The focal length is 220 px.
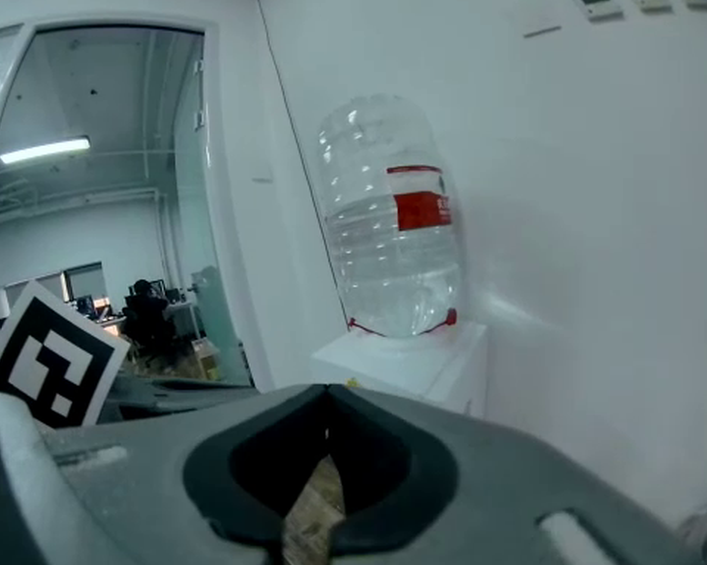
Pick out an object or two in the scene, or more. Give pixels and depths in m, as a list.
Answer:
- dispenser (423, 359): 0.373 m

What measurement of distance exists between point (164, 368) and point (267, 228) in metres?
2.986

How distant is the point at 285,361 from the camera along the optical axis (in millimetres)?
931

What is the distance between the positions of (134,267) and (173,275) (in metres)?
0.700

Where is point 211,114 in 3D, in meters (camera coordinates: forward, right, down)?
(0.686, -0.592, -0.724)

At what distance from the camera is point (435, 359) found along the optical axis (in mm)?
366

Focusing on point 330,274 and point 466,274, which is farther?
point 330,274

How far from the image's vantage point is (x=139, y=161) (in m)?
2.174

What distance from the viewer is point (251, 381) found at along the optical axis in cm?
86.8

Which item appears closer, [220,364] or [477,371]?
[477,371]

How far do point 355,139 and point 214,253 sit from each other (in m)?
0.744

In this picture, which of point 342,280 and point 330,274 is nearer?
point 342,280

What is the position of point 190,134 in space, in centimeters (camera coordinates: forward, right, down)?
(82.9, -82.7, -76.9)

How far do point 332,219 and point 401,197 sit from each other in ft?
0.453

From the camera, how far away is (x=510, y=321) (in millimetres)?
447

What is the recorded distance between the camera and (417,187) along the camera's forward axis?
334 millimetres

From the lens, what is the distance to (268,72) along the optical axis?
0.754 metres

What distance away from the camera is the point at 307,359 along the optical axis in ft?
3.260
